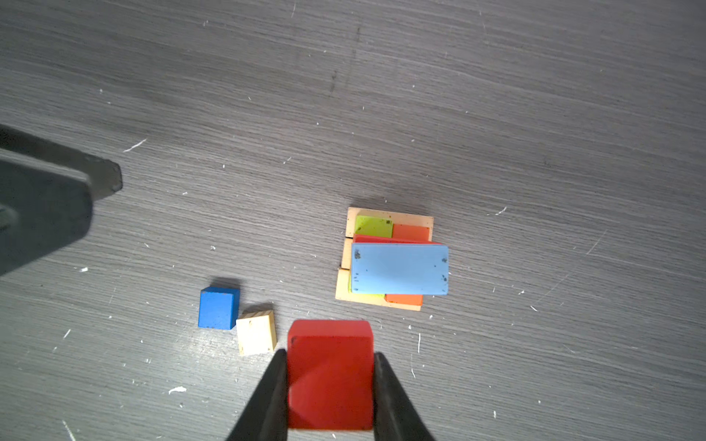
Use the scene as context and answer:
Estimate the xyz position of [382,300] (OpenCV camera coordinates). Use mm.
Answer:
(36, 63, 211)

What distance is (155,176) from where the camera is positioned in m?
0.228

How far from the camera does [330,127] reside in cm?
22.5

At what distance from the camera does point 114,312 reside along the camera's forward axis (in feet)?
0.754

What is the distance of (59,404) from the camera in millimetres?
232

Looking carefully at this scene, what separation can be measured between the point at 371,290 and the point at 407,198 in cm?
10.2

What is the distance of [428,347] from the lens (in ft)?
0.744

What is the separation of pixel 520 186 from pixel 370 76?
0.165 meters

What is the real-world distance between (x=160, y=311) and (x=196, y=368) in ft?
0.196

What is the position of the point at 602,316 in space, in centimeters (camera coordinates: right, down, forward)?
(23.8, 8.1, 22.5)

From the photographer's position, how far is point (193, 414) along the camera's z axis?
0.757 feet

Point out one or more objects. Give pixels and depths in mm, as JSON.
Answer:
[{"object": "red block", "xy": [330, 376], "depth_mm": 81}, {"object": "light blue plank", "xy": [399, 269], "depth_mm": 153}, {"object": "blue cube", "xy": [218, 309], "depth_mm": 213}, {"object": "tan cube", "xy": [256, 332], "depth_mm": 215}]

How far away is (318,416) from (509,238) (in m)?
0.220

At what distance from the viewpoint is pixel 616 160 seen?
0.223m

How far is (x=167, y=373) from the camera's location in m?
0.230
